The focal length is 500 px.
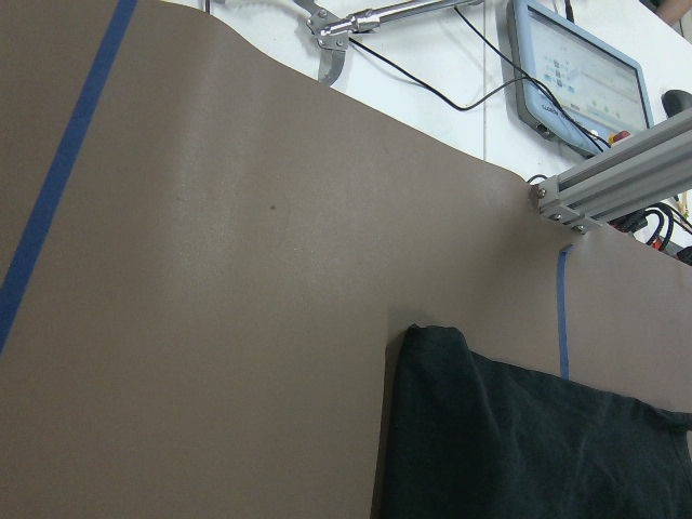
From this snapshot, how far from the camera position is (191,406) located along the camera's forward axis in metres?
0.270

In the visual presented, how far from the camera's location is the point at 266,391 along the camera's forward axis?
0.959 ft

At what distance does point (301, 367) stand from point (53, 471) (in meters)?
0.136

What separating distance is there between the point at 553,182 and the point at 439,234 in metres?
0.137

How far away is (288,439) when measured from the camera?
29.0 cm

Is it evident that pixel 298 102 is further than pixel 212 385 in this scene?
Yes

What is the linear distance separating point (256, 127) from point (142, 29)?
3.62 inches

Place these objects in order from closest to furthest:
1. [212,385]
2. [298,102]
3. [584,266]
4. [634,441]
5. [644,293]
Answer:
1. [212,385]
2. [298,102]
3. [634,441]
4. [584,266]
5. [644,293]

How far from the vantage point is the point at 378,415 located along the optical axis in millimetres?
325

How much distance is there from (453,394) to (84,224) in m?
0.249

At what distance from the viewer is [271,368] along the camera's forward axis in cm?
29.8

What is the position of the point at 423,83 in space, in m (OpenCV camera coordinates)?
(0.093, -0.216, 0.608)

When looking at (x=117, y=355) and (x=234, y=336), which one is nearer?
(x=117, y=355)

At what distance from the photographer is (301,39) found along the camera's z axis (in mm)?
529

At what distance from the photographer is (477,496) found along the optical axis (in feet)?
1.053

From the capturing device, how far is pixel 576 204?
17.74 inches

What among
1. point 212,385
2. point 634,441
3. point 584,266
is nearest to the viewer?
point 212,385

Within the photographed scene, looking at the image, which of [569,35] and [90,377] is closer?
[90,377]

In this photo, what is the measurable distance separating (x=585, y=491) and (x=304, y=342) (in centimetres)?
24.7

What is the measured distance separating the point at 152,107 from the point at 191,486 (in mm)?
219

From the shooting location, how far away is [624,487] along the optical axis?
1.312 ft

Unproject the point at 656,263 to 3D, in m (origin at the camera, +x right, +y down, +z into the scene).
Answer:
(0.341, 0.001, 0.552)

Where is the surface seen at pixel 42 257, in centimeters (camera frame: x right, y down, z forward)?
(-15.4, -0.2, 25.4)
